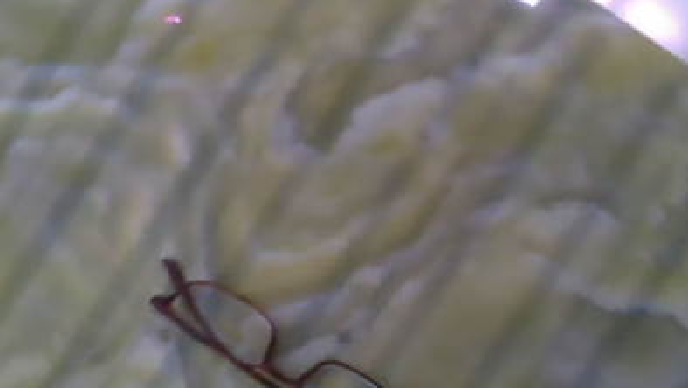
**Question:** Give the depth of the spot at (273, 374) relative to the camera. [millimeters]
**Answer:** Approx. 360 mm.

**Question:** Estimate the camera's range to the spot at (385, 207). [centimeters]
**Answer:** Approx. 35.3 cm.

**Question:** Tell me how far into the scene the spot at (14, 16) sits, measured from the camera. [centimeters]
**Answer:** Approx. 36.4 cm.

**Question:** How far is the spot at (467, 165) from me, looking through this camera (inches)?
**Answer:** Approx. 13.7 in.

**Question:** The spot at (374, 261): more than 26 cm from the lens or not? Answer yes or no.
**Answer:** Yes.

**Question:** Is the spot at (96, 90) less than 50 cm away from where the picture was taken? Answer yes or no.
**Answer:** Yes.

